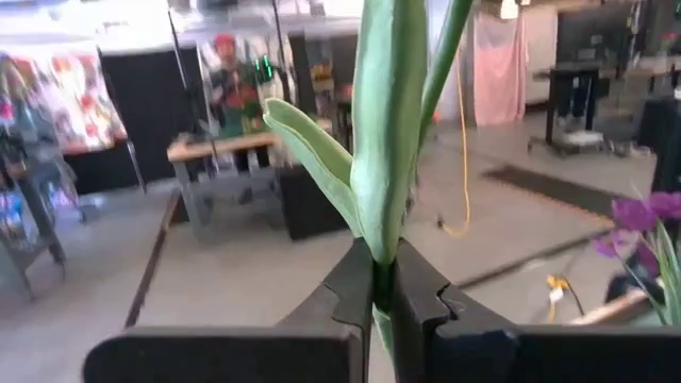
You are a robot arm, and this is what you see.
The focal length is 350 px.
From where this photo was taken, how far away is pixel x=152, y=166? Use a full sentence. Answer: Relative to the camera, pixel x=152, y=166 sits at a depth of 461.1 cm.
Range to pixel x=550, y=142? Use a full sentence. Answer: The depth of pixel x=550, y=142 is 428.4 cm.
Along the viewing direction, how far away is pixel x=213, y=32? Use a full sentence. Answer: The depth of pixel x=213, y=32 is 316.6 cm.
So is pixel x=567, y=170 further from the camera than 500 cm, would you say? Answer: No
